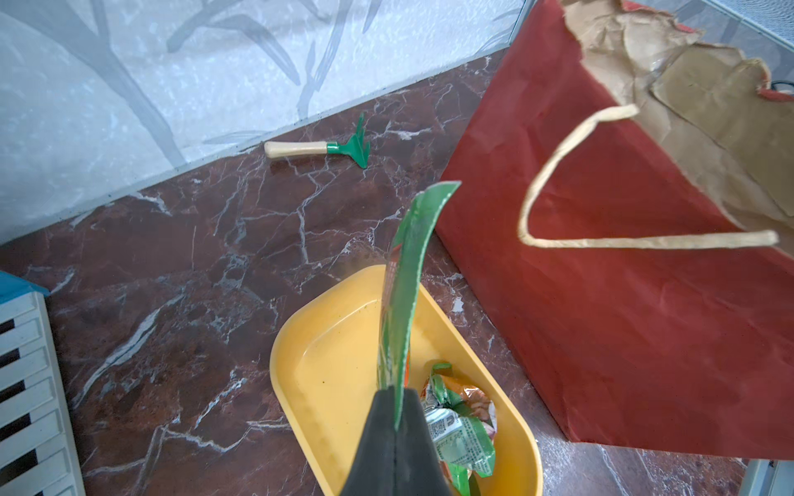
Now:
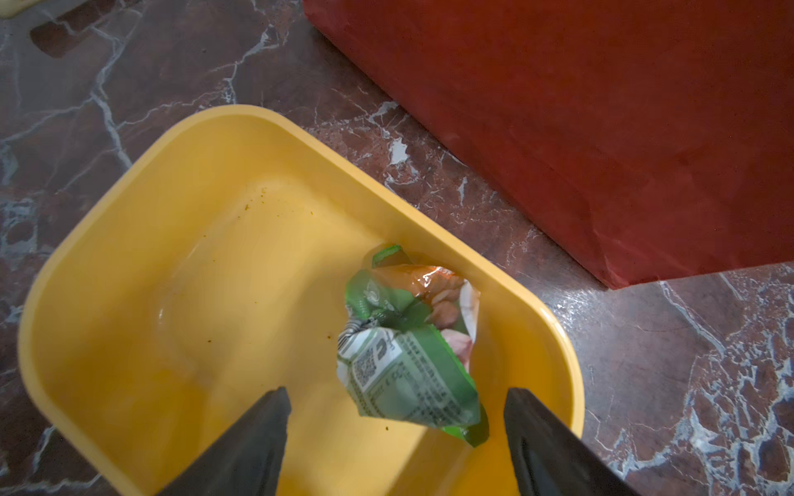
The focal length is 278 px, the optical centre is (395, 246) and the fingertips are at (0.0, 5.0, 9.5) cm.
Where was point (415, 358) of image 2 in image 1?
[467, 430]
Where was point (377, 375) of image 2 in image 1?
[445, 434]
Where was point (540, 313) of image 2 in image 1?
[529, 438]
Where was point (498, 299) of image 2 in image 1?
[505, 420]
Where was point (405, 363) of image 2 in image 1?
[462, 431]
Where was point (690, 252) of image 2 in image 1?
[609, 429]
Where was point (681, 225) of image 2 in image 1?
[603, 411]
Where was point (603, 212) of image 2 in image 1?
[568, 389]
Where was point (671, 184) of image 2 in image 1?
[599, 389]
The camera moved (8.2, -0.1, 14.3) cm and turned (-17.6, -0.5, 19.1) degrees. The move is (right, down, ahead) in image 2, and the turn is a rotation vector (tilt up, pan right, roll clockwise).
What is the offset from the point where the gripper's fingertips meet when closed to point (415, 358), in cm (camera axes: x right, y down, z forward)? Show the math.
Match in image 1: (467, 430)
Lens distortion: small
Without the rotation = (467, 430) rotated by (17.6, 0.5, -19.1) degrees = (497, 298)
Shift in x = 497 − 415 = 82 px
Pixels from centre = 497 − 395 = 102 px
Depth = (focal length × move right − pixels from centre × move ahead) / shift = (278 × 8.2 − 102 × 14.3) / 82 = (2279.6 − 1458.6) / 82 = 821 / 82 = 10.0 cm
Right of the camera ≈ 0.7 cm
Down from the camera ≈ 3.8 cm
From the fingertips = (right, down, depth) − fingertips = (0.7, 3.8, 10.0) − (0.0, 5.0, 9.5) = (0.7, -1.2, 0.5) cm
Between the fingers? maybe
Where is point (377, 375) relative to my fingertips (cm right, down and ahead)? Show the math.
Match in image 1: (445, 434)
Lens distortion: small
Without the rotation = (445, 434) rotated by (17.6, 0.5, -19.1) degrees = (479, 307)
Shift in x = 479 − 377 = 102 px
Pixels from centre = 479 − 395 = 84 px
Depth = (focal length × move right − pixels from centre × move ahead) / shift = (278 × 8.2 − 84 × 14.3) / 102 = (2279.6 − 1201.2) / 102 = 1078.4 / 102 = 10.6 cm
Right of the camera ≈ -0.7 cm
Down from the camera ≈ 4.6 cm
From the fingertips = (right, down, depth) − fingertips = (-0.7, 4.6, 10.6) − (0.0, 5.0, 9.5) = (-0.7, -0.4, 1.1) cm
Between the fingers? maybe
